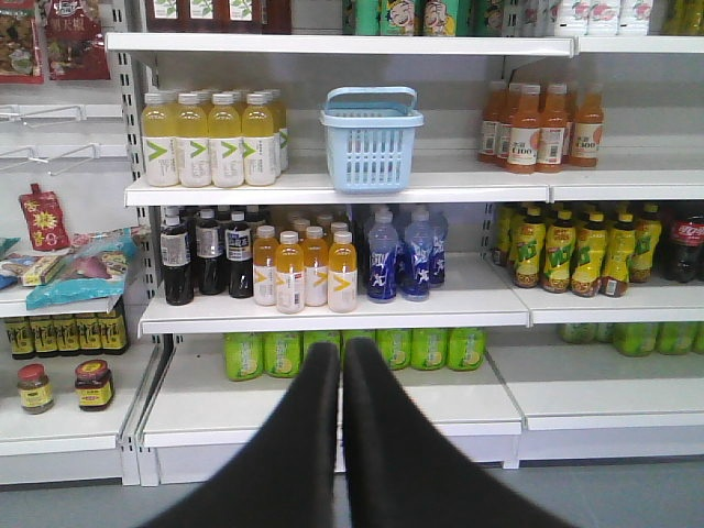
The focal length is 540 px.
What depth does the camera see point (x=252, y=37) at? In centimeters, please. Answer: The depth is 94.7 cm.
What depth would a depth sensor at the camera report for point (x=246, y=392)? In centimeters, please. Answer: Around 129.6 cm.
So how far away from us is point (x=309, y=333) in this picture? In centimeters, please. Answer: Its depth is about 126.7 cm.
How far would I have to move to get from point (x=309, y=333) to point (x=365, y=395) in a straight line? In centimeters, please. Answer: The distance is about 119.2 cm.
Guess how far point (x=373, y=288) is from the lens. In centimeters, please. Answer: It's 118.1 cm away.
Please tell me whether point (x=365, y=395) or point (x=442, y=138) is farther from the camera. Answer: The more distant is point (x=442, y=138).
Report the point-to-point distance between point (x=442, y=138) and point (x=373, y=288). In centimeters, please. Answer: Just about 46.5 cm.
